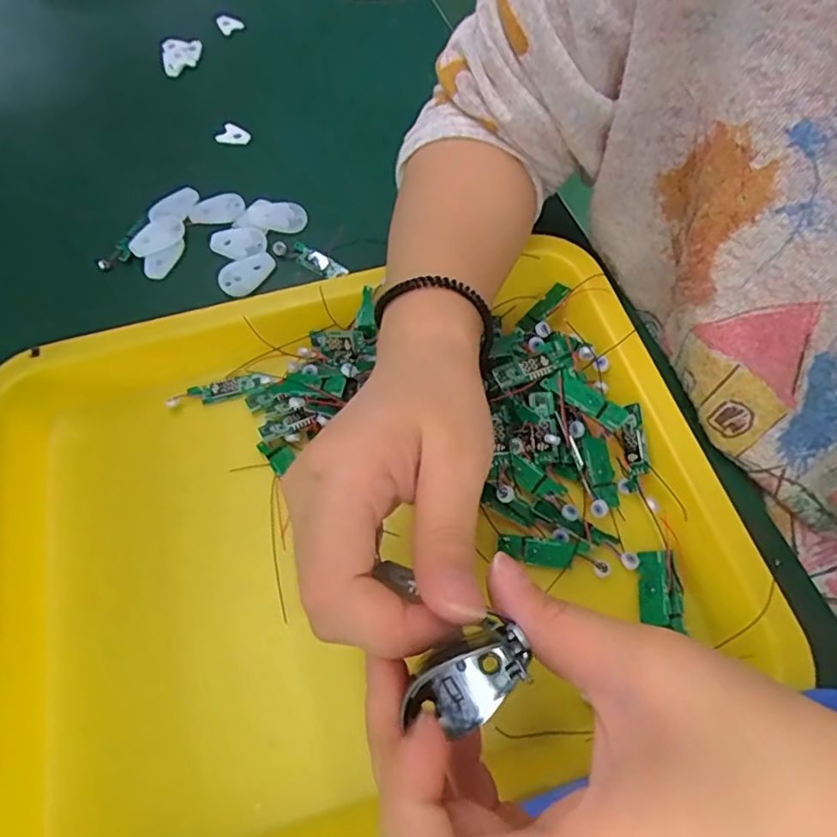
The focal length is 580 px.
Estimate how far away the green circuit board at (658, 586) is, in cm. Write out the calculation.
Opposite edges: (659, 549), (664, 627)
Actual size ≈ 3.5 cm
Size in the image = √((664 − 659)² + (627 − 549)²) = 78 px
Distance from the camera = focal length × actual size / size in the image = 580 × 3.5 / 78 = 26.0 cm
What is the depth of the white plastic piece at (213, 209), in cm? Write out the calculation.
Opposite edges: (188, 214), (245, 206)
Actual size ≈ 3.8 cm
Size in the image = √((245 − 188)² + (214 − 206)²) = 58 px
Distance from the camera = focal length × actual size / size in the image = 580 × 3.8 / 58 = 38.0 cm
